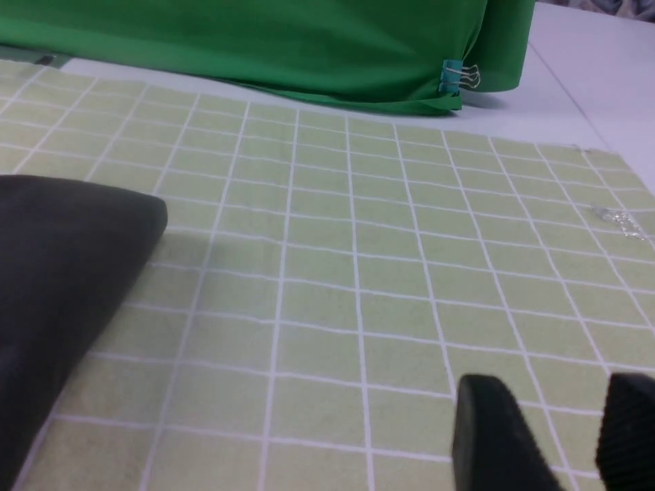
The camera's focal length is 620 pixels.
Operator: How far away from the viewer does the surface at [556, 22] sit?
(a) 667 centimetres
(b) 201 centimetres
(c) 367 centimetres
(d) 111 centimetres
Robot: d
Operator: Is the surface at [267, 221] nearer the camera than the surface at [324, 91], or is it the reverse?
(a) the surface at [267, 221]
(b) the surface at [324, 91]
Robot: a
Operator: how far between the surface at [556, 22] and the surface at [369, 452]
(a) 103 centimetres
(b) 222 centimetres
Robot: a
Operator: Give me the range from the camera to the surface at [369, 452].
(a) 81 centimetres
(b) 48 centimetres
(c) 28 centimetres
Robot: c
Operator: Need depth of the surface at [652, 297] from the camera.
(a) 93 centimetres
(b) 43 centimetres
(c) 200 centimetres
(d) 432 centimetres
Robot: b
